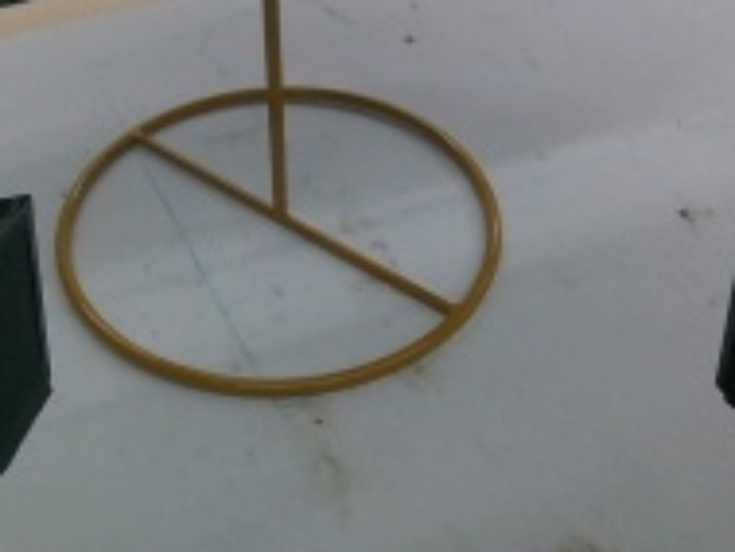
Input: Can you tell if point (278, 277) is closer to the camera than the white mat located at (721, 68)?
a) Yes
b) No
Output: a) Yes
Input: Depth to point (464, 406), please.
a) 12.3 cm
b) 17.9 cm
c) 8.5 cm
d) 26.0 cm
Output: d) 26.0 cm
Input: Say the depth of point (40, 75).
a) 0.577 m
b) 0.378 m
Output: b) 0.378 m
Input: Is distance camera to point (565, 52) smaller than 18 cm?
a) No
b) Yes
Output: a) No
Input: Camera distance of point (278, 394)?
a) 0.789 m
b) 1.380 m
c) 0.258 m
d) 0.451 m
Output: c) 0.258 m
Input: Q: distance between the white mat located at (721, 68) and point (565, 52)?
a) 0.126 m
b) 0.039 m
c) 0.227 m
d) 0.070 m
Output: d) 0.070 m
